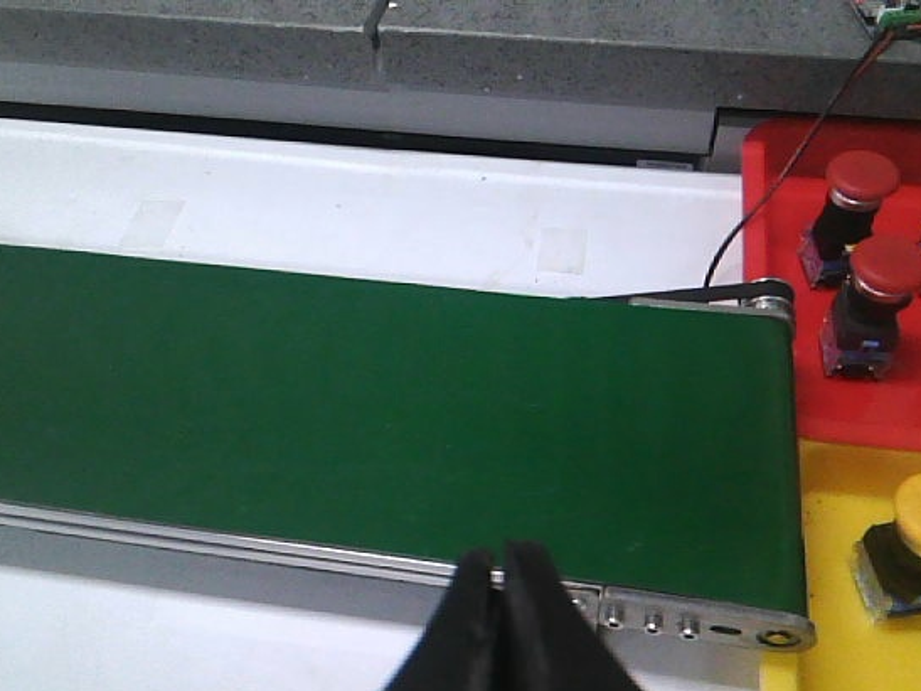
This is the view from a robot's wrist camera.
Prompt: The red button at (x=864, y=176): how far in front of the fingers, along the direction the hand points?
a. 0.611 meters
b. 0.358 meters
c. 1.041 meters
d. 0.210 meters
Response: b. 0.358 meters

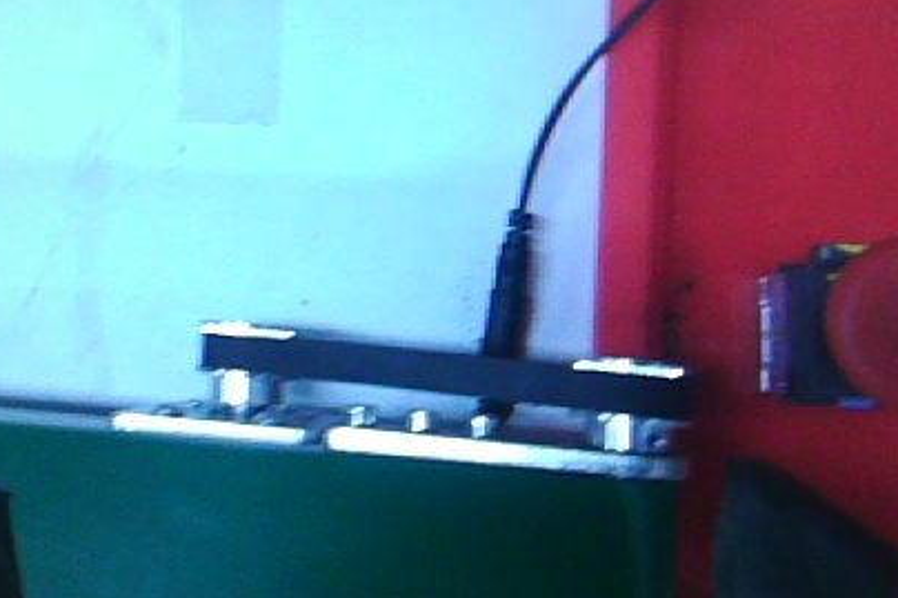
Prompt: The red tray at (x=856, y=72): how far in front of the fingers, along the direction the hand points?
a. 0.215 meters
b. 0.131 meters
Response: a. 0.215 meters

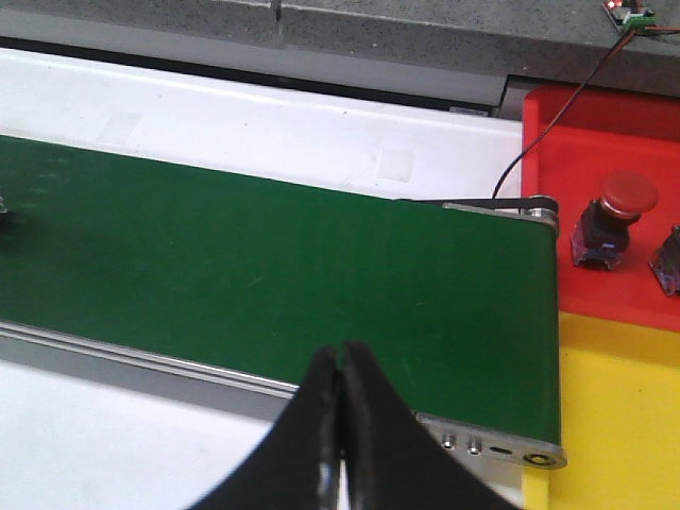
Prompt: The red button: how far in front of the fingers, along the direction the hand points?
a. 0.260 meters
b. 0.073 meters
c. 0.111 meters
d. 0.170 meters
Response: a. 0.260 meters

